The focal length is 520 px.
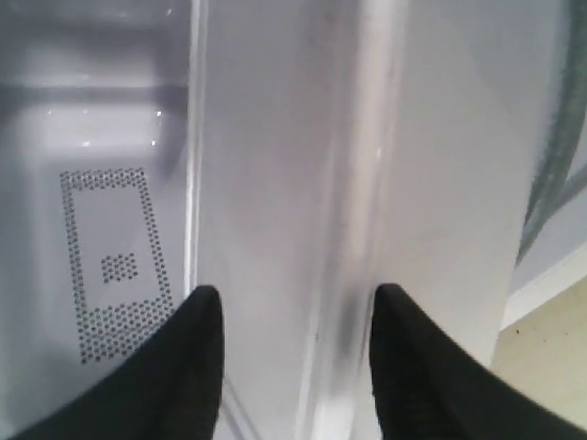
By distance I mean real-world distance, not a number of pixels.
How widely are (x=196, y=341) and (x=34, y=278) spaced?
0.25 meters

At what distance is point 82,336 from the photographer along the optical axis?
29.1cm

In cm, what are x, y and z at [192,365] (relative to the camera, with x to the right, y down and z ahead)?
(-1.7, 2.4, 8.9)

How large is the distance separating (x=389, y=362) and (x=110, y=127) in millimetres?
338

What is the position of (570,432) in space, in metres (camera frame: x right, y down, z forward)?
(0.034, 0.026, 0.067)

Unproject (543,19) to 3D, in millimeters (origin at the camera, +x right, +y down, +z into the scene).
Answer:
(68, -54, 140)

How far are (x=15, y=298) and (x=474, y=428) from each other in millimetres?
287

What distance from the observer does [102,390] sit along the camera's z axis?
77 mm

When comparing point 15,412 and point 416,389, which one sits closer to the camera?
point 416,389

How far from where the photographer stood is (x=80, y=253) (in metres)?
0.32

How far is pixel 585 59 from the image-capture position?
13.5cm

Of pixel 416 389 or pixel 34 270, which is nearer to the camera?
pixel 416 389

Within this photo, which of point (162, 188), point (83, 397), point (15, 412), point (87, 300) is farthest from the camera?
point (162, 188)

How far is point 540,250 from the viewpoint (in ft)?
0.51

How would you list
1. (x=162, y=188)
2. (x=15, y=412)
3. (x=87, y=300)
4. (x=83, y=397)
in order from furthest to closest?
1. (x=162, y=188)
2. (x=87, y=300)
3. (x=15, y=412)
4. (x=83, y=397)

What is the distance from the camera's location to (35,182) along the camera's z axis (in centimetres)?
34.7

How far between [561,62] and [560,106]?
12 mm

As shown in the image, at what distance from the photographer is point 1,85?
35.6cm

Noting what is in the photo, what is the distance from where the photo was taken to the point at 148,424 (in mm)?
67

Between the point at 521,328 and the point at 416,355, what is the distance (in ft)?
0.56

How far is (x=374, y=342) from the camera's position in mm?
102

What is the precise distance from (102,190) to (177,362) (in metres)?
0.30

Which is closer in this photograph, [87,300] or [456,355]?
[456,355]
